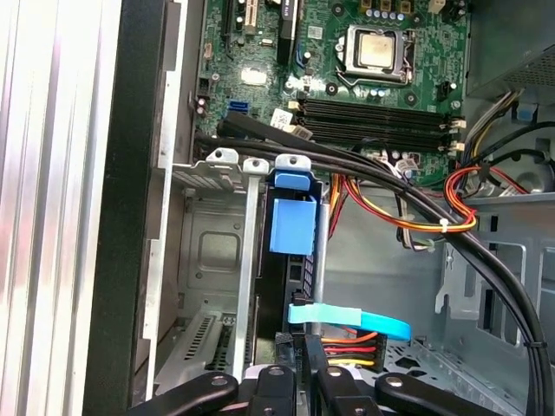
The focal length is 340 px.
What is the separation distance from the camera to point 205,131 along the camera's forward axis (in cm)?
30.2

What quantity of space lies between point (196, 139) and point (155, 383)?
0.192 metres

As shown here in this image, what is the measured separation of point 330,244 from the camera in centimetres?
32.7

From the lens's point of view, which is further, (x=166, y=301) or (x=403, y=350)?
(x=403, y=350)

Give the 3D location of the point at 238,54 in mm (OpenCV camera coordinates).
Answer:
(-36, -143, 308)

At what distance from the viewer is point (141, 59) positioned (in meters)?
0.147

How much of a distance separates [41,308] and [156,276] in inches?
9.25

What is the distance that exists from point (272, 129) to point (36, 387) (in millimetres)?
317

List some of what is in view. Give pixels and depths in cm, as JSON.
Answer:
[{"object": "disk", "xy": [290, 228], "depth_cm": 16.6}, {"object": "metal drive cage", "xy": [217, 251], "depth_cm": 31.6}]

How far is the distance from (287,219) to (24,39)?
1.063 feet

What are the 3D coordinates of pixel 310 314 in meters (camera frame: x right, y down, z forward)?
(0.016, 0.048, 0.161)

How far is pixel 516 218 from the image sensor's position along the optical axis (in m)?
0.243

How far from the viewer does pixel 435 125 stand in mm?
312

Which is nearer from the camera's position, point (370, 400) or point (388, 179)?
point (370, 400)

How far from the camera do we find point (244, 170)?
0.165 meters

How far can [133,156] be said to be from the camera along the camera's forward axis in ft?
0.479

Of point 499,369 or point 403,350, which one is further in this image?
point 403,350

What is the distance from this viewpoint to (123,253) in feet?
0.476
